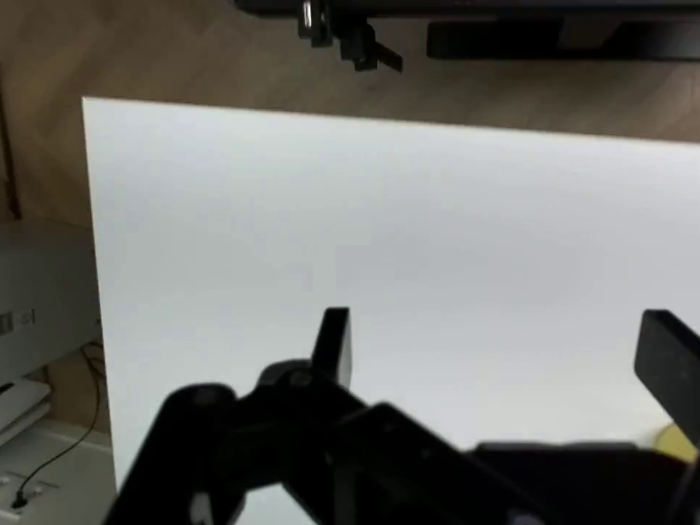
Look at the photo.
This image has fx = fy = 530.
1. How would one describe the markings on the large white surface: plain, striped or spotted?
Plain
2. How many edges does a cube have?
Twelve edges
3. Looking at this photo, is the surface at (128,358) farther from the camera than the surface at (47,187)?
No
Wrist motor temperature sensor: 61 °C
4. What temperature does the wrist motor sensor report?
61 °C
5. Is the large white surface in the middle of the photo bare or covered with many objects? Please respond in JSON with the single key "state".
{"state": "bare"}
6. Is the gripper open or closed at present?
It is open.
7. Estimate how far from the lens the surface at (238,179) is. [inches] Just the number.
21.6
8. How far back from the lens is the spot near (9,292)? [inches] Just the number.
54.1
